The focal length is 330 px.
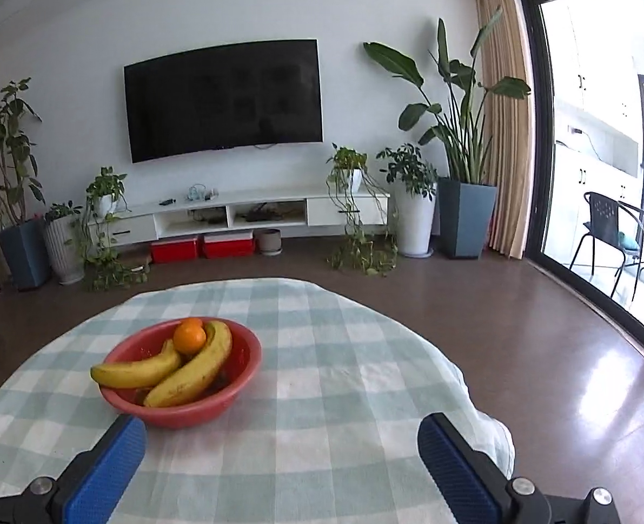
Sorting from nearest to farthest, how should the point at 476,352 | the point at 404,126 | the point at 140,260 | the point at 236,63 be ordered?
1. the point at 476,352
2. the point at 404,126
3. the point at 236,63
4. the point at 140,260

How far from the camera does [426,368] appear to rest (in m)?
0.411

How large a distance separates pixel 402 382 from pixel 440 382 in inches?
2.04

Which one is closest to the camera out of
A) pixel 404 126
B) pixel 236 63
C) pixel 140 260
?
pixel 404 126

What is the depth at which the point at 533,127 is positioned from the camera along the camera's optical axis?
76.82 inches

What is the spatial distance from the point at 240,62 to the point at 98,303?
1808 millimetres

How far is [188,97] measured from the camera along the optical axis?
6.372 ft

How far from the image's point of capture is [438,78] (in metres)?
2.133

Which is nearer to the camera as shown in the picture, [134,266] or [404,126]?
[404,126]

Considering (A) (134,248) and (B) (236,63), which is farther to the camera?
(A) (134,248)

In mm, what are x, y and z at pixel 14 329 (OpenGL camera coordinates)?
(-1880, -319, -1353)

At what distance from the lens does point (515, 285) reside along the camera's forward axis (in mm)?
1886

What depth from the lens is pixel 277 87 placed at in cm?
201.4

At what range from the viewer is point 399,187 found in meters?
2.141

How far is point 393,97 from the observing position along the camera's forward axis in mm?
2146

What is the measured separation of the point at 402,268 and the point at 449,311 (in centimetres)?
53.8

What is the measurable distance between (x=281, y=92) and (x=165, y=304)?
6.262ft

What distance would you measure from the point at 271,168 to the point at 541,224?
2.116 m

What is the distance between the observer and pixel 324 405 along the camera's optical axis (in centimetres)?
34.8

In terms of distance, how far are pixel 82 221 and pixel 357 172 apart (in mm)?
1886

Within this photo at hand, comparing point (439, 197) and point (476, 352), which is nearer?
point (476, 352)

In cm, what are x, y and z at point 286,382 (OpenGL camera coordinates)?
(-4.2, -14.6, -38.4)

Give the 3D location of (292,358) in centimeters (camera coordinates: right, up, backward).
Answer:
(-3.9, -12.9, -43.3)
